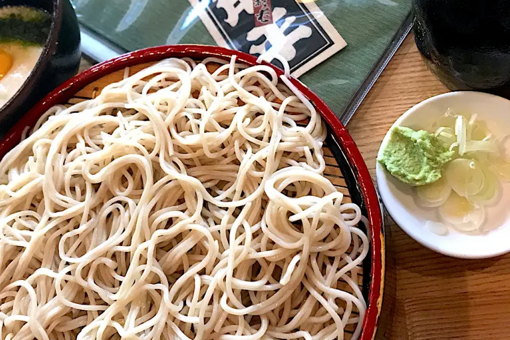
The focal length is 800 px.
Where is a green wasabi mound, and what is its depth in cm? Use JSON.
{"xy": [414, 156], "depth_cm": 41.3}
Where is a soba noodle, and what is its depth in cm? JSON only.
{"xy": [162, 266], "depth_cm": 40.8}
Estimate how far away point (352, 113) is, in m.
0.463
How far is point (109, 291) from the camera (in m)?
0.408
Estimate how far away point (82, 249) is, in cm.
42.0
